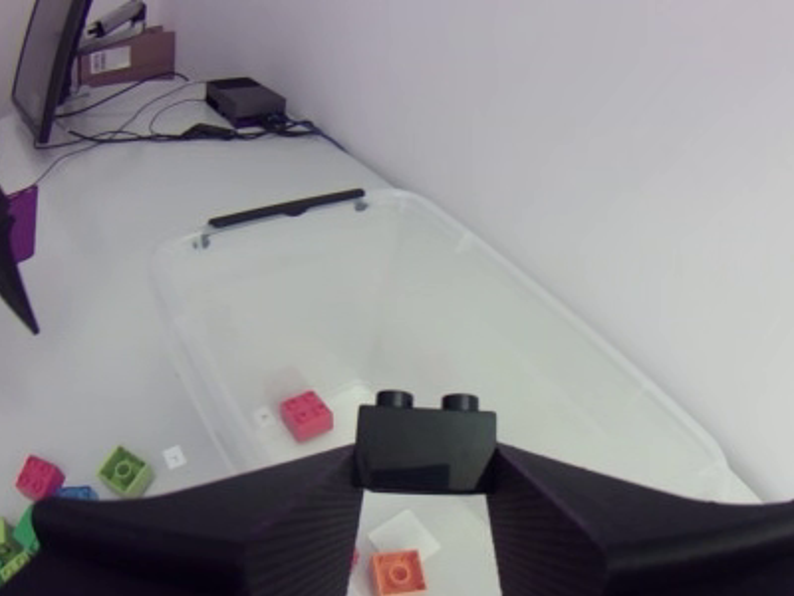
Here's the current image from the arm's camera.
max dimension of the black brick - 31 millimetres
true width of the black brick - 19 millimetres
the black brick z-depth - 99 millimetres
